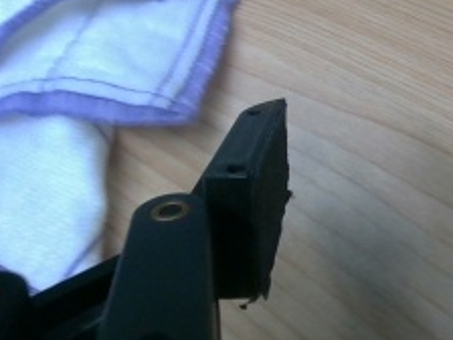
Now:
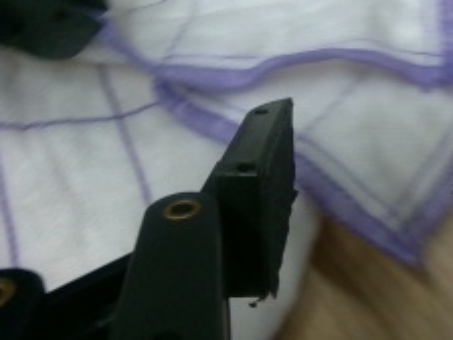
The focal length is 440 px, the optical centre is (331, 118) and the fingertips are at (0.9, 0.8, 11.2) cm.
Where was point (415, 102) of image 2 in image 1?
[152, 12]
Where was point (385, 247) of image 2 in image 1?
[157, 120]
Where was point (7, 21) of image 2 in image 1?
out of view
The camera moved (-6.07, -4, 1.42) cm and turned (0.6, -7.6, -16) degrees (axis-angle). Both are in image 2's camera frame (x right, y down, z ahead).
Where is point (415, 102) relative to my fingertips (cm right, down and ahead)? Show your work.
Match in image 1: (152, 12)
Lens distortion: small
Corrected for the turn = (152, 12) rotated by (-0.6, 7.6, 16) degrees = (250, -15)
Disparity in x = 250 - 415 = -165 px
Pixels from centre = 250 - 331 = -81 px
Depth = (focal length * move right - pixels from centre * move ahead) / disparity = (440 * (-6.07) - (-81) * 1.42) / (-165) = (-2670.8 - (-115.02)) / (-165) = -2555.78 / (-165) = 15.5 cm
Right of the camera = (x - centre x) * depth / focal length = (415 - 331) * 15.5 / 440 = 3.0 cm
Down from the camera = (y - centre y) * depth / focal length = (102 - 118) * 15.5 / 440 = -0.6 cm
Offset = (right, down, depth) - fingertips = (3.0, -0.6, 15.5) - (0.9, 0.8, 11.2) = (2.1, -1.4, 4.3) cm
Would the fingertips close on that exact spot? no
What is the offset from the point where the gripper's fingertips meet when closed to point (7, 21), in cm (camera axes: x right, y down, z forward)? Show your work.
Match in image 1: out of view, so can't triangulate
Depth ≈ 13.8 cm
Right of the camera = (x - centre x) * depth / focal length = (7 - 331) * 13.8 / 440 = -10.2 cm
Down from the camera = (y - centre y) * depth / focal length = (21 - 118) * 13.8 / 440 = -3.0 cm
Offset = (right, down, depth) - fingertips = (-10.2, -3.0, 13.8) - (0.9, 0.8, 11.2) = (-11.1, -3.8, 2.6) cm
Would the fingertips close on that exact spot? no
